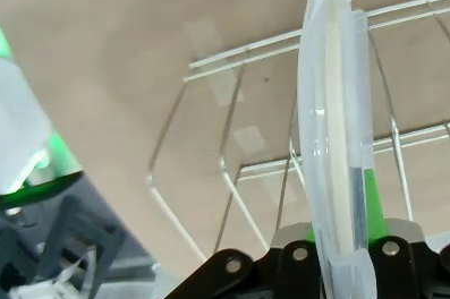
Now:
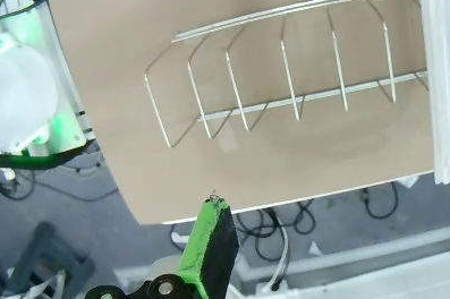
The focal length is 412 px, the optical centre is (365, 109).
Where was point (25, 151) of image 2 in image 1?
[24, 183]
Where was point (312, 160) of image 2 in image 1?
[400, 209]
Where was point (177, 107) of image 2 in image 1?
[206, 158]
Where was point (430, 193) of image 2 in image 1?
out of view
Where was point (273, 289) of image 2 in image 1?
hidden
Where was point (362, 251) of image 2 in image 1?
hidden
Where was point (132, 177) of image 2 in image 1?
[157, 236]
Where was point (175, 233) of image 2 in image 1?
hidden
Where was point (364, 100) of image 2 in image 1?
out of view
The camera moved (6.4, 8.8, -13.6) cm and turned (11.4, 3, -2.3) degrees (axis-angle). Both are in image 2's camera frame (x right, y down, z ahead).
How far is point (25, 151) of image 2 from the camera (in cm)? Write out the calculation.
In image 1: (24, 183)
Lens distortion: too large to triangulate
Depth ≈ 49.9 cm
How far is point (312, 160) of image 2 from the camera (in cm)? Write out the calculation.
In image 1: (400, 209)
Lens distortion: small
With the camera's turn undone = (400, 209) rotated by (-11.4, -3, 2.3) degrees = (374, 302)
Disparity in y = 302 − 160 = 142 px
Pixels from centre = 302 − 109 = 193 px
Depth = (focal length × move down − pixels from centre × move ahead) / disparity = (412 × 8.8 − 193 × (-13.6)) / 142 = (3625.6 − (-2624.8)) / 142 = 6250.4 / 142 = 44.0 cm
